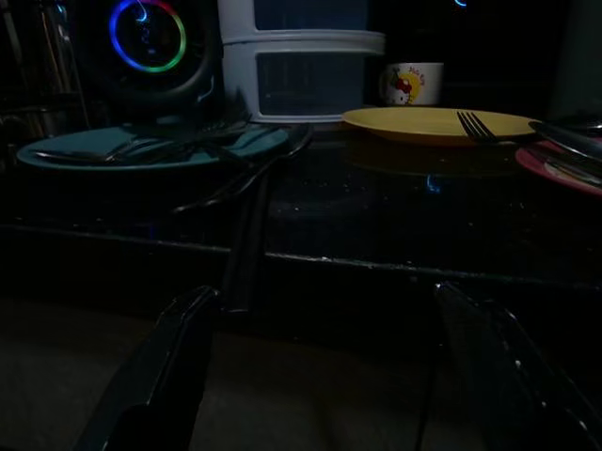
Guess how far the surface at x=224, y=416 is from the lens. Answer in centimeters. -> About 26.6 centimeters
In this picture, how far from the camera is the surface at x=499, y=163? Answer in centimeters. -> About 32.3 centimeters
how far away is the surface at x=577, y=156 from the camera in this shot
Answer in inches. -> About 10.0 inches
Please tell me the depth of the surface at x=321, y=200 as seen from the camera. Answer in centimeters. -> About 24.8 centimeters
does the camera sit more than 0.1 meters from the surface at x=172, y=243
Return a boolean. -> True
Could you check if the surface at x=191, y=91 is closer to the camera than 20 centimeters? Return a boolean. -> False
